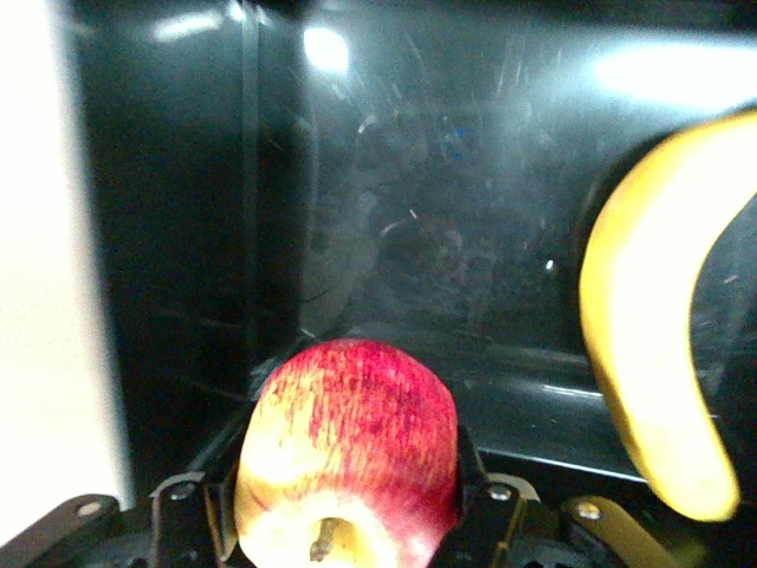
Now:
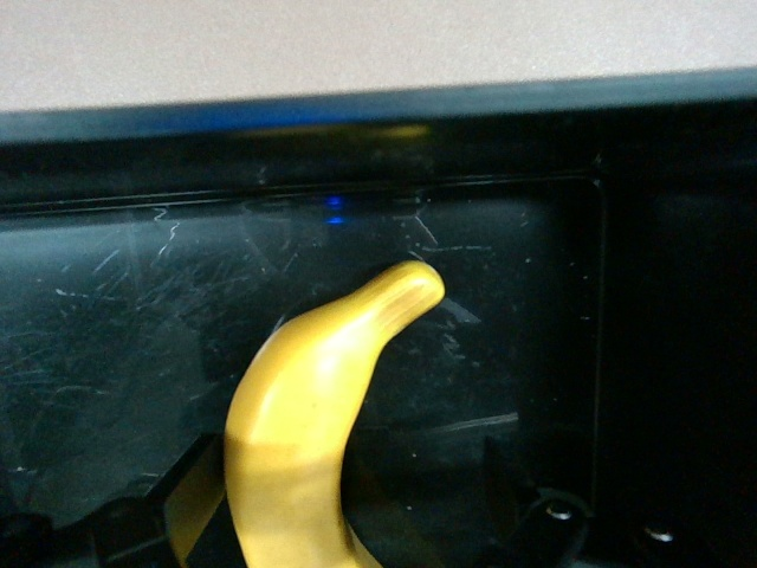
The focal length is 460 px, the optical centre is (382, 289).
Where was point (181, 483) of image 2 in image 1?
on the gripper
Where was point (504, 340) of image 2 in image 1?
out of view
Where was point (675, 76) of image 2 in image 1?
out of view
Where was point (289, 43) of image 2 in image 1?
out of view
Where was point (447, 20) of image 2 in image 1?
out of view
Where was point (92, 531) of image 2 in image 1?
on the gripper
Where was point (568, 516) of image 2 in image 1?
on the gripper
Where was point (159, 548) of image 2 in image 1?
on the gripper
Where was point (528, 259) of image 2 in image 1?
out of view
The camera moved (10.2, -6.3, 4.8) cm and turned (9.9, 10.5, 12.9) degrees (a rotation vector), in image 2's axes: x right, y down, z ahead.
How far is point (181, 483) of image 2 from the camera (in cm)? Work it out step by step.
Same point in image 1: it moves with the camera, so can't triangulate
Depth by eye ≈ 12.0 cm
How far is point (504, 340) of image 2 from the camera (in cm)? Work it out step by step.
Same point in image 1: out of view, so can't triangulate
Depth by eye ≈ 16.7 cm
